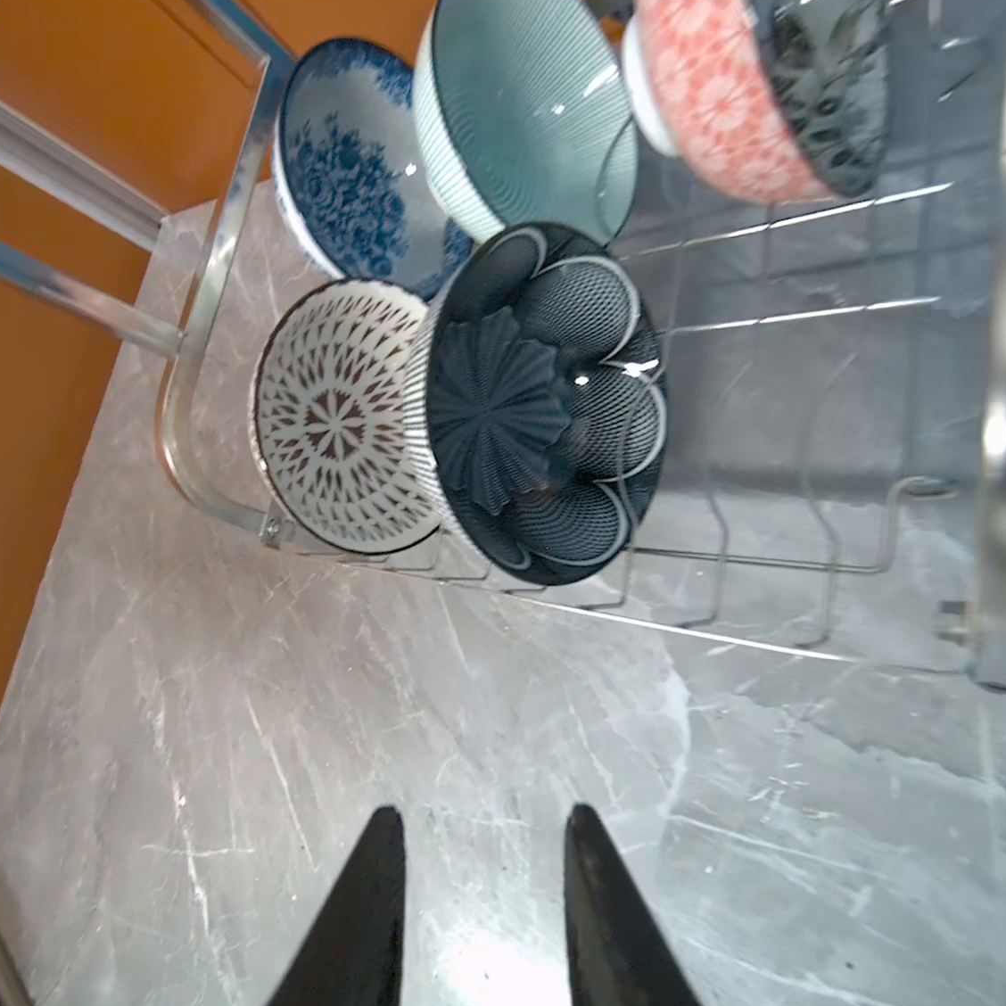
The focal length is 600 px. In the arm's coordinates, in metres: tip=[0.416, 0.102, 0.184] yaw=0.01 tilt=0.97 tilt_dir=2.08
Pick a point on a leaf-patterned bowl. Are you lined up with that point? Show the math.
Leaf-patterned bowl: pixel (357, 202)
Where the gripper would land if lowered vertically: (748, 778)
Error right in the image ≈ -0.155 m
Error up in the image ≈ 0.277 m
Image right, in the arm's axes = (cos(yaw), sin(yaw)) = (cos(0.01), sin(0.01)) = (1.000, 0.010)
Image up, in the arm's axes = (-sin(yaw), cos(yaw)) = (-0.010, 1.000)
Move = error right × image right + error up × image up = -0.155 × (1.000, 0.010) + 0.277 × (-0.010, 1.000) = (-0.158, 0.275) m
Goal = tip + move = (0.416, 0.102) + (-0.158, 0.275) = (0.258, 0.377) m
Distance to move = √((-0.158)² + 0.275²) = 0.317 m
Lined up (within 0.02 m)? 0.317 ≥ 0.02, so no
